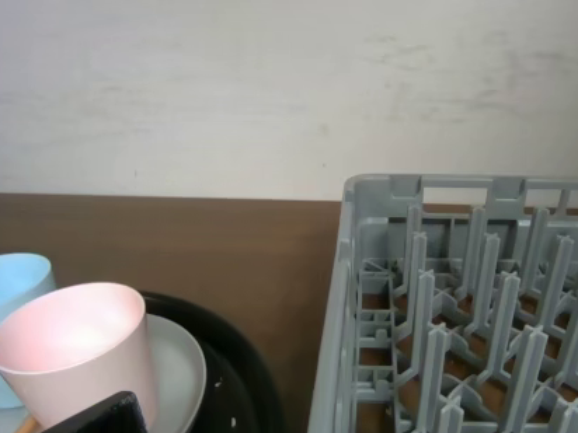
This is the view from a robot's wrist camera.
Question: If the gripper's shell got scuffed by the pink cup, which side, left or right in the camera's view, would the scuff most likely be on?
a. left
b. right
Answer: a

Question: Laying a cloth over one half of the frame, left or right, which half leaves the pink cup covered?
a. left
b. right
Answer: a

